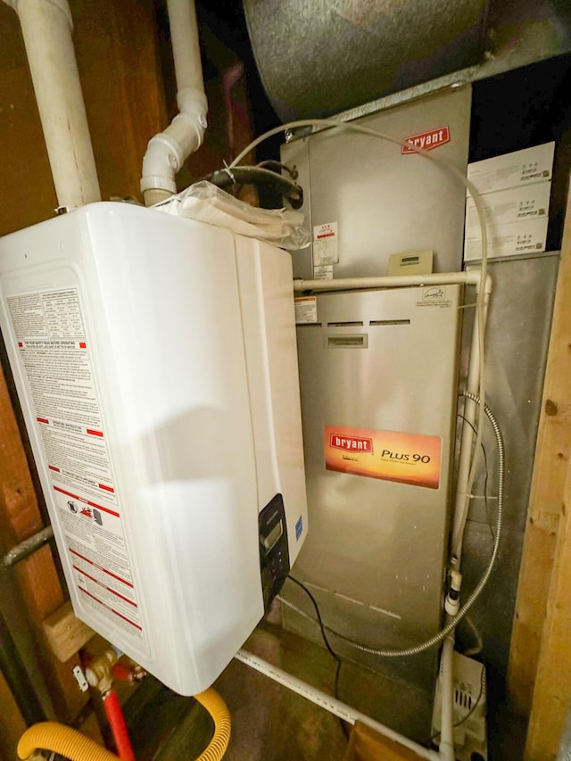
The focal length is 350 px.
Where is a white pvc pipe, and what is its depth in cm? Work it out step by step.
Position in the image: (331, 703)
Edge pixels: (236, 653), (438, 758)
Size in the image = sqrt((438 - 236)**2 + (758 - 653)**2) = 228 px
Physical size ~ 49.5 cm
Depth = focal length * physical size / size in the image = 350 * 49.5 / 228 = 76.0 cm
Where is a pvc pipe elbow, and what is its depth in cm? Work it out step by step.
Position in the image: (174, 144)
Edge pixels: (145, 202), (201, 91)
Size in the image = sqrt((201 - 145)**2 + (202 - 91)**2) = 124 px
Physical size ~ 20.9 cm
Depth = focal length * physical size / size in the image = 350 * 20.9 / 124 = 59.0 cm
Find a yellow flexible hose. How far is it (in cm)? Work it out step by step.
Position in the image: (98, 753)
Edge pixels: (18, 748), (230, 724)
Size in the image = sqrt((230 - 18)**2 + (748 - 724)**2) = 213 px
Physical size ~ 32.6 cm
Depth = focal length * physical size / size in the image = 350 * 32.6 / 213 = 53.6 cm
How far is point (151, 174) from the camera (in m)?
0.55
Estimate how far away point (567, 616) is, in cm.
55.1
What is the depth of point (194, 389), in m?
0.42
